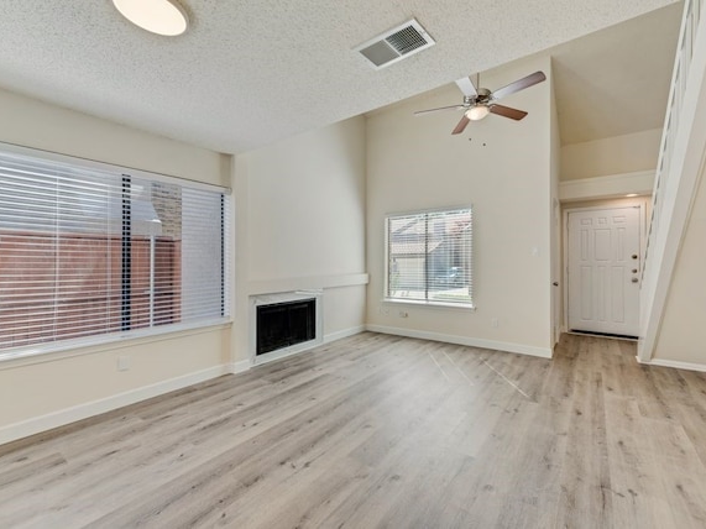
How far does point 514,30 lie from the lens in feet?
5.40

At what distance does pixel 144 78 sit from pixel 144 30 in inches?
20.9

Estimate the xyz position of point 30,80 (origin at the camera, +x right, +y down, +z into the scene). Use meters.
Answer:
(-2.07, -1.18, 2.27)

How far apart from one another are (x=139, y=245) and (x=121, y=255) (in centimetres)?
16

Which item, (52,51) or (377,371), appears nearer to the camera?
(52,51)

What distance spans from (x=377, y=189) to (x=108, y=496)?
499 cm

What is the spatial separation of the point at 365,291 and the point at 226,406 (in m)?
3.31

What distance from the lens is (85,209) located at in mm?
2807

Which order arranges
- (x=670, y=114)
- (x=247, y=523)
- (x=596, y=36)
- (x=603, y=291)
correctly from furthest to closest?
(x=603, y=291) → (x=596, y=36) → (x=670, y=114) → (x=247, y=523)

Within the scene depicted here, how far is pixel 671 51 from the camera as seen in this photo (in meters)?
3.64

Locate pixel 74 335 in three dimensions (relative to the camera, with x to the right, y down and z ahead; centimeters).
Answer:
(-219, 56, 276)

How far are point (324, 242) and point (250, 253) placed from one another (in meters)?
1.31

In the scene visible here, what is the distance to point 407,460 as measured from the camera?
209cm

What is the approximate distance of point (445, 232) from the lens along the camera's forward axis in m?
5.05

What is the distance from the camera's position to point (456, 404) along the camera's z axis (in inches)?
113

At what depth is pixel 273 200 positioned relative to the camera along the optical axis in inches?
169

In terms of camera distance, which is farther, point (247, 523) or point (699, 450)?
point (699, 450)

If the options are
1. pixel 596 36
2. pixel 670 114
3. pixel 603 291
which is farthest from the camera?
pixel 603 291

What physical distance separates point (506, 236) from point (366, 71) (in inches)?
128

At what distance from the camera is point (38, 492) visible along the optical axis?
6.26ft

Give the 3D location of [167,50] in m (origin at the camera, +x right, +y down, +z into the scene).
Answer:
(-1.00, -1.16, 1.87)

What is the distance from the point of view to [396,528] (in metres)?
1.56

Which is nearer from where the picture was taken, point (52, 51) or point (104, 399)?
point (52, 51)
